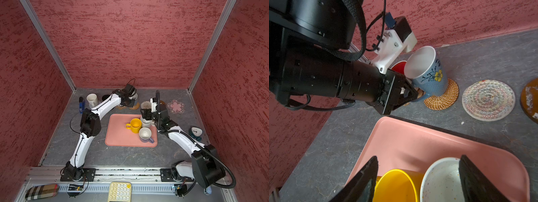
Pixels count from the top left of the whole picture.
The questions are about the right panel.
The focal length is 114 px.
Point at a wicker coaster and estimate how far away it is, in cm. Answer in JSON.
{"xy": [442, 99], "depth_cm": 32.4}
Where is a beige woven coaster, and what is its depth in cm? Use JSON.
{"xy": [488, 99], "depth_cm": 26.4}
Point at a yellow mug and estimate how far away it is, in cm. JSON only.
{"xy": [397, 185], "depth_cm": 21.1}
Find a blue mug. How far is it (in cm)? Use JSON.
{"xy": [429, 77], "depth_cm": 23.1}
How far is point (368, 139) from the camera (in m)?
0.37
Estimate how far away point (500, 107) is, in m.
0.24
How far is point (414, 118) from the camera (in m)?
0.34
